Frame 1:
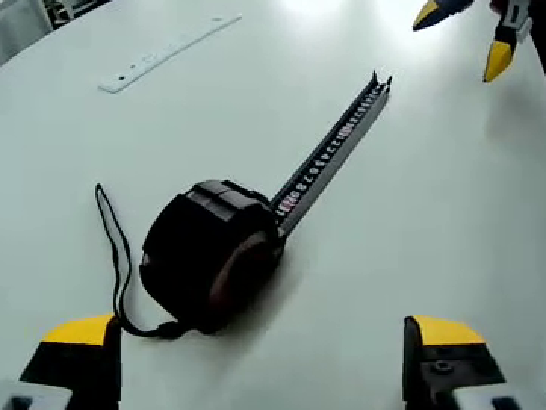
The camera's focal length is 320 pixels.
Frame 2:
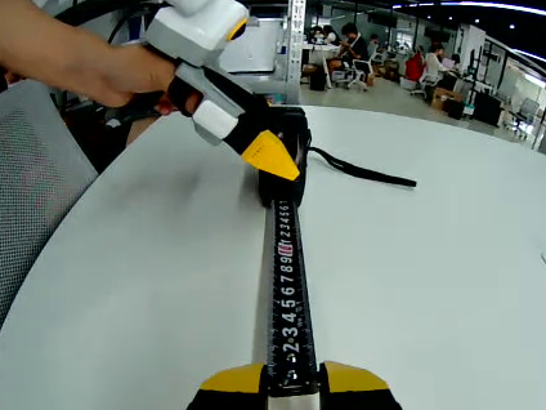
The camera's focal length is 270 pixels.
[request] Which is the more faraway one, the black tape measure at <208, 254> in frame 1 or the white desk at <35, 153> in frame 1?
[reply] the white desk
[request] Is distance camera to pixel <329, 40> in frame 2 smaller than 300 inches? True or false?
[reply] true
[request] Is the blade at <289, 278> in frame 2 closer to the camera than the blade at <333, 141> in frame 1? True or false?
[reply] true
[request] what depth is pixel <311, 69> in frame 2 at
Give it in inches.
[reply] 147.2 inches
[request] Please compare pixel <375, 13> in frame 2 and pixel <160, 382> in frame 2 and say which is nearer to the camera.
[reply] pixel <160, 382> in frame 2
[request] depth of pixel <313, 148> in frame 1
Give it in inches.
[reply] 11.7 inches
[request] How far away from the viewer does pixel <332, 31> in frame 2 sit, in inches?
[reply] 150.0 inches
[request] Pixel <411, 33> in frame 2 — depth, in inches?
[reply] 182.1 inches
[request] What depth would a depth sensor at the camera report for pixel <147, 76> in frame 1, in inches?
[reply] 16.2 inches
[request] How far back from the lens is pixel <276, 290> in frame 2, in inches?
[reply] 6.0 inches
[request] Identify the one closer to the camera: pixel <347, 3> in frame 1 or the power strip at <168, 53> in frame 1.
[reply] the power strip at <168, 53> in frame 1
